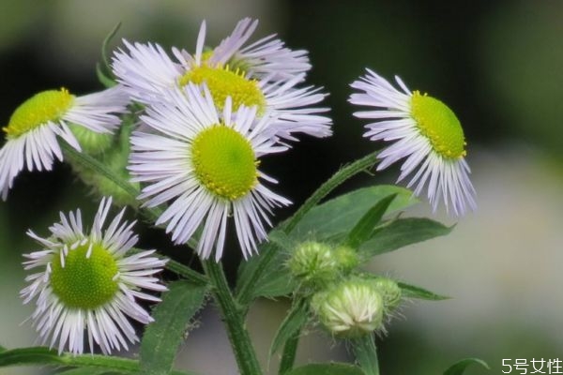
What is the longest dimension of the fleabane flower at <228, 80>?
It comes to about 0.9 inches.
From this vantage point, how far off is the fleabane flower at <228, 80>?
About 7.0 inches.
